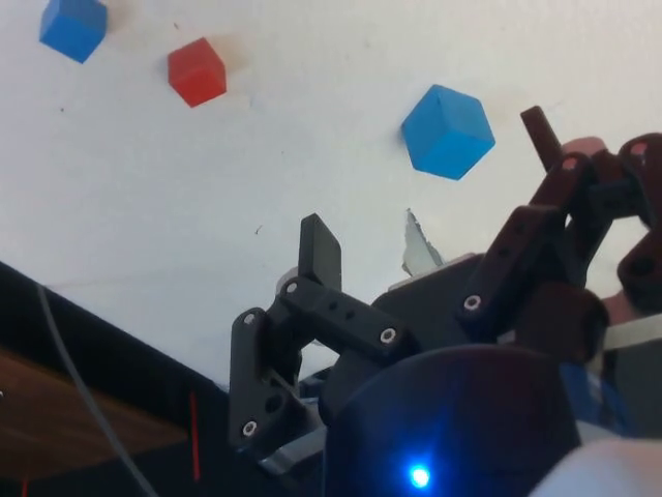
The true width of the small red block at (x=197, y=71) is 1.7 in.
The span of the blue cube at (x=447, y=134) from edge to edge is 3.1 in.
The blue cube at (x=447, y=134) lies at a distance from the small red block at (x=197, y=71) of about 7.5 in.
The distance between the lens and the blue cube at (x=447, y=134) is 19.1 in.
